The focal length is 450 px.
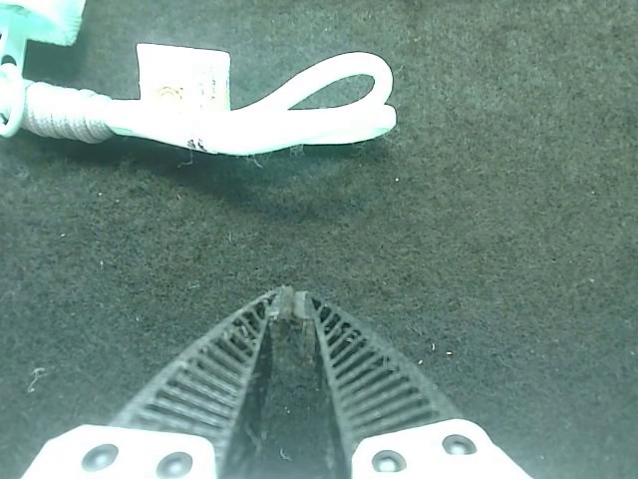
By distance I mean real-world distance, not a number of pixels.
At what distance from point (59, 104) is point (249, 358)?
119 millimetres

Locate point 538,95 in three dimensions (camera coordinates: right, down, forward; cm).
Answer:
(7.9, -4.8, 16.0)

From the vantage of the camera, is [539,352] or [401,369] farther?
[539,352]

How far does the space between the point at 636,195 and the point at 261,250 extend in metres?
0.13

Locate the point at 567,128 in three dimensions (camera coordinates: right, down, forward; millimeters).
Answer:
(88, -36, 157)

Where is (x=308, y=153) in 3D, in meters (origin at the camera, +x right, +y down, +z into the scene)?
(-0.002, -0.029, 0.165)

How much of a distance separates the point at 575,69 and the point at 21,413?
0.754 ft

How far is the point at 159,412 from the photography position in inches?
3.42

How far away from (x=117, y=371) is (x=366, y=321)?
8.8 centimetres

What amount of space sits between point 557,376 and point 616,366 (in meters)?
0.02

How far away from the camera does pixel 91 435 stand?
7.6 centimetres

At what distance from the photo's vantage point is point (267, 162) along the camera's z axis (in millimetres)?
166

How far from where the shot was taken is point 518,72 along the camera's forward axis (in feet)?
0.53

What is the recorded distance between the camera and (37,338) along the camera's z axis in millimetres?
164

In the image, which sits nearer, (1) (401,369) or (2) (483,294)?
(1) (401,369)

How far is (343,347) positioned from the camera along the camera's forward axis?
108mm

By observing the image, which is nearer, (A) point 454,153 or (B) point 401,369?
(B) point 401,369

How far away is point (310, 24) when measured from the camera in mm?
173

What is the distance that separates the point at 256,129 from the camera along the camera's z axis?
14.1cm

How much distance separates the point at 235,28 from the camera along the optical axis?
0.18 m

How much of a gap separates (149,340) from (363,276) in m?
0.08
